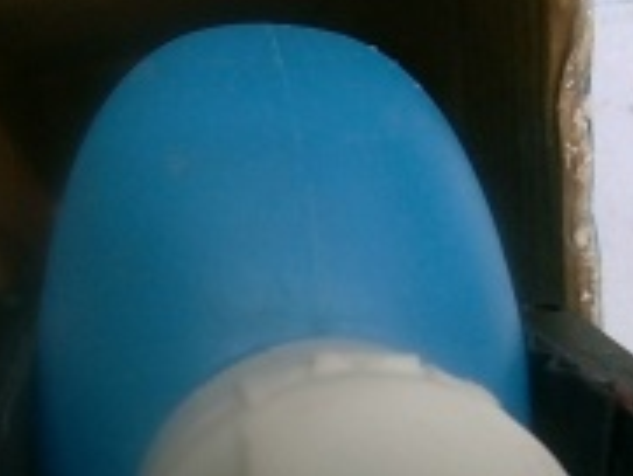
Q: How far is the bottle located at (274, 267) from me, looking through this camera? (in m) Format: JSON
A: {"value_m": 0.074}
Q: how far point (610, 43) from the bottle located at (274, 267)
(in m) Format: JSON
A: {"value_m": 0.252}
Q: Give me the direct distance from point (578, 393) to point (155, 379). (in m) Format: JSON
A: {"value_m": 0.044}
Q: Does the camera see point (166, 204) from a shorter distance than point (610, 43)? Format: JSON
A: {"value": true}
Q: If I'm looking through this camera, how far away is point (330, 267)? (in m) Format: JSON
A: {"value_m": 0.075}
Q: Depth estimate for point (578, 393), please. (in m) Format: JSON
A: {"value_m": 0.084}
Q: How far is point (82, 274) from me, looking through this camera? (in m) Format: JSON
A: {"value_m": 0.079}
